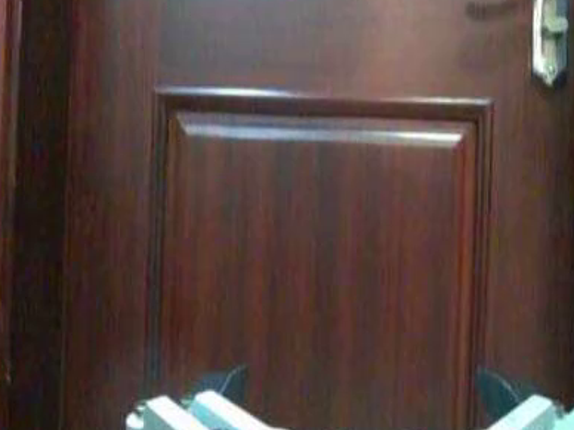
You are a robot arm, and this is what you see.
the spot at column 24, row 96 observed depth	60.8 centimetres
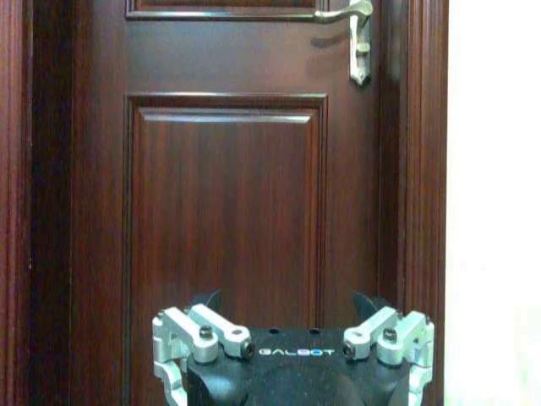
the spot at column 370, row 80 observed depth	60.6 centimetres
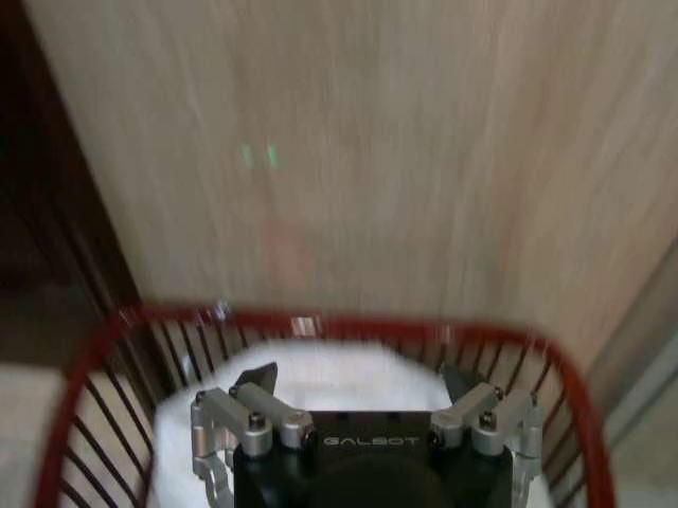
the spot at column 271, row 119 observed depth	27.6 centimetres
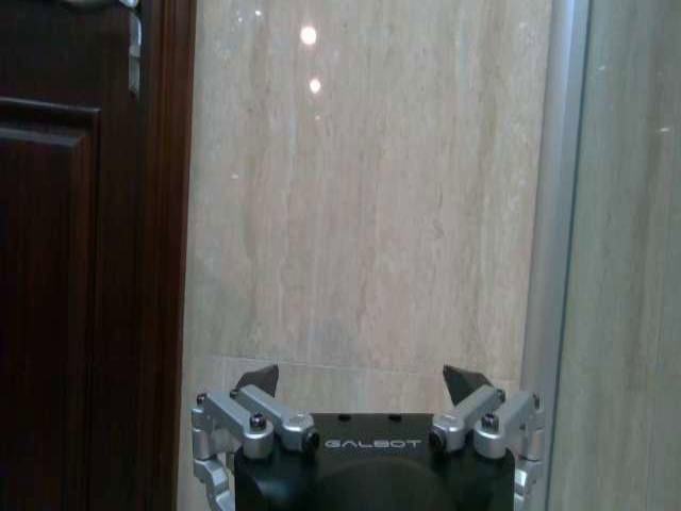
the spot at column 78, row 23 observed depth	56.9 centimetres
